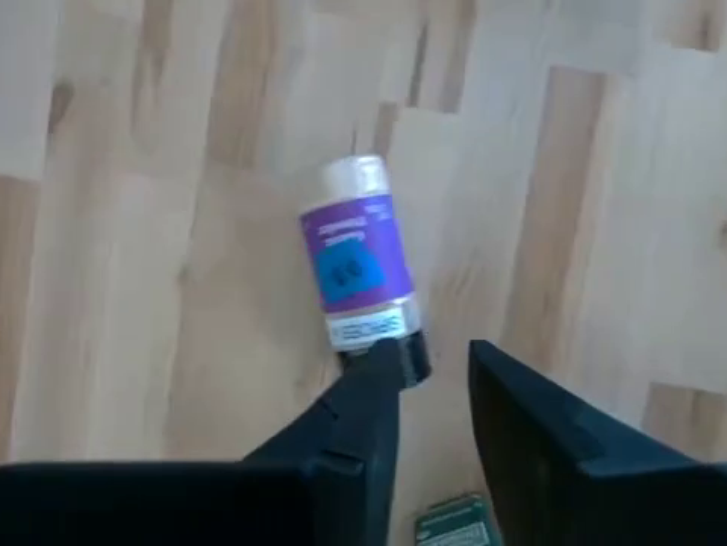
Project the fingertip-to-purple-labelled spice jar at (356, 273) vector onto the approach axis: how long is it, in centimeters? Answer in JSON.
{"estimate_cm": 11.2}
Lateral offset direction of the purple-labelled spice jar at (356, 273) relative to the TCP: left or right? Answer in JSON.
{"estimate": "left"}
